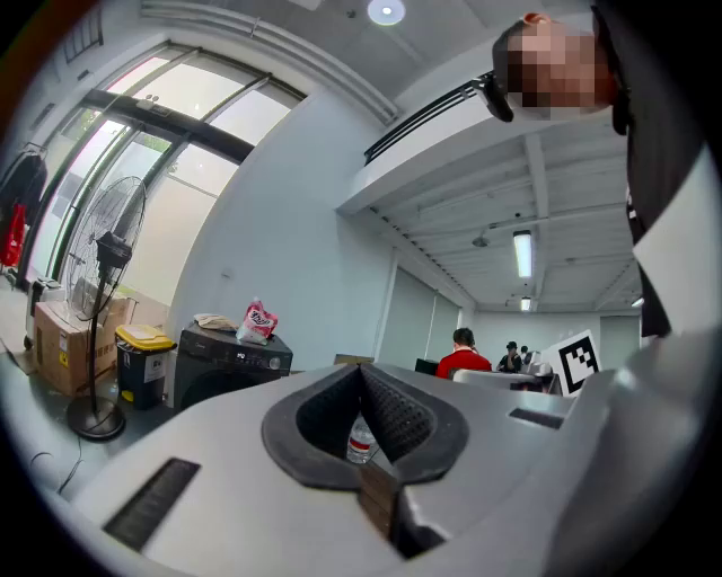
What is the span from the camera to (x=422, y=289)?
347.0 cm

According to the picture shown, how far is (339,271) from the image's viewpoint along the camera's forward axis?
6.622ft

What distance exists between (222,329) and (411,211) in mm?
2331

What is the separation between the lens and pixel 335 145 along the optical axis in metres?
2.01

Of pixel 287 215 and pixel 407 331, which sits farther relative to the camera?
pixel 407 331

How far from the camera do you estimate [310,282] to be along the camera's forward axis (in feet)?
5.86

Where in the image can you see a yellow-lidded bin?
(144,361)

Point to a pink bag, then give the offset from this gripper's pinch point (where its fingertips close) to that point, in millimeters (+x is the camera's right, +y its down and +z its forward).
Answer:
[257, 322], offset (-592, 168, 774)

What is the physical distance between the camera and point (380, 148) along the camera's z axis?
2062 mm

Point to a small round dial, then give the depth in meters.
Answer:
[275,362], 0.818 meters

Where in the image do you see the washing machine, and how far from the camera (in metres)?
(231,361), 0.679 metres

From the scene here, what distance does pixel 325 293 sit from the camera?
6.207ft

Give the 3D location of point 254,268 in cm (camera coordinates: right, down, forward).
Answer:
(-97.0, -14.7, 142.9)

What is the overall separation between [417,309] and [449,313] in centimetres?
171.8

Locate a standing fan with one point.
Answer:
(107,293)

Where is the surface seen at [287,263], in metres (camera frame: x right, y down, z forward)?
(-0.725, -0.216, 1.629)

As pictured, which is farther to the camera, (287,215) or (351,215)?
(351,215)

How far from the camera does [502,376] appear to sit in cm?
14.0

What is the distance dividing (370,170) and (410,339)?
9.369ft

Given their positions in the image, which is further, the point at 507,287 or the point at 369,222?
the point at 507,287

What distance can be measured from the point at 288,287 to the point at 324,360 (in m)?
0.91

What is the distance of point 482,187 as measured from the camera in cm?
139.2
